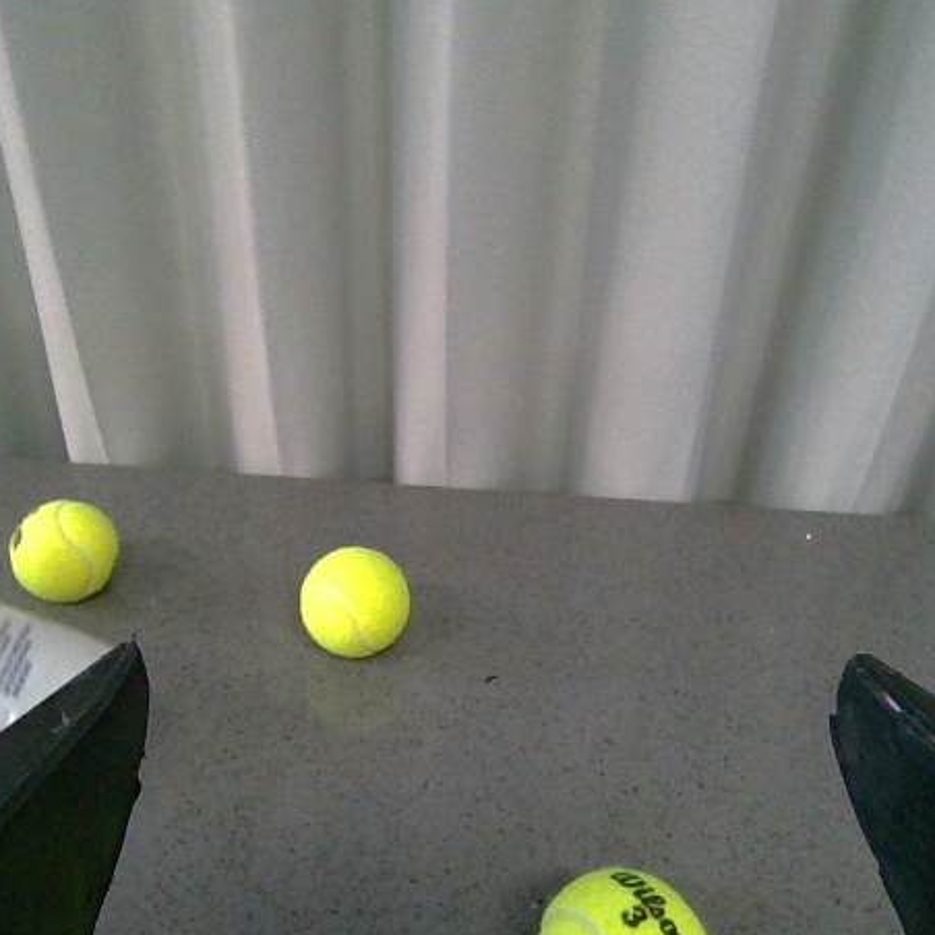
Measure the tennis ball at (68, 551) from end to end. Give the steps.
Physical size: about 6.8 cm
Edge pixels: (9, 551), (116, 551)
Size in pixels = 116 - 9 = 107 px
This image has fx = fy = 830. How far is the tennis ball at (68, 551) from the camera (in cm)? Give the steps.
Distance = focal length * physical size / size in pixels = 830 * 6.8 / 107 = 52.7 cm
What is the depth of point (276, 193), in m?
0.603
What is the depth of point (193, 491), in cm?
70.9
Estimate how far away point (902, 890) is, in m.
0.087
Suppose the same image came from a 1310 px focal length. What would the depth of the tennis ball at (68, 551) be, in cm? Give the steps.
Distance = focal length * physical size / size in pixels = 1310 * 6.8 / 107 = 83.3 cm
